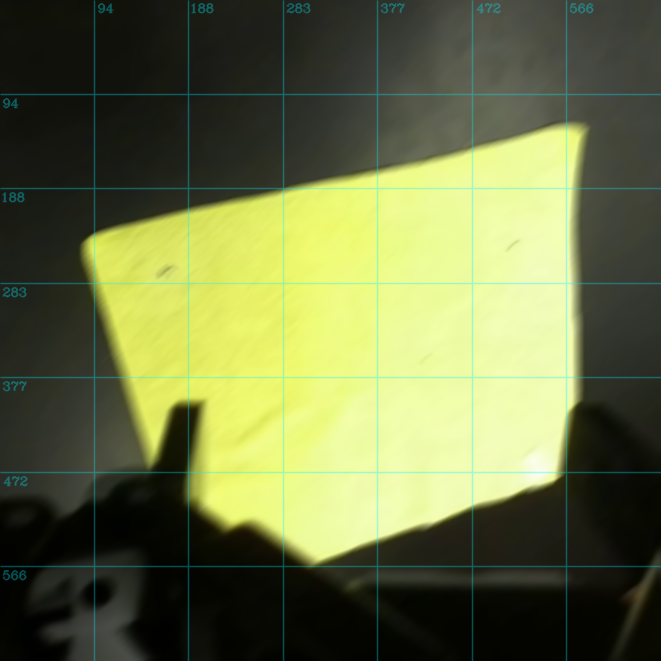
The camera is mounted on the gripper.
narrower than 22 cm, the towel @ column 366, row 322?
No

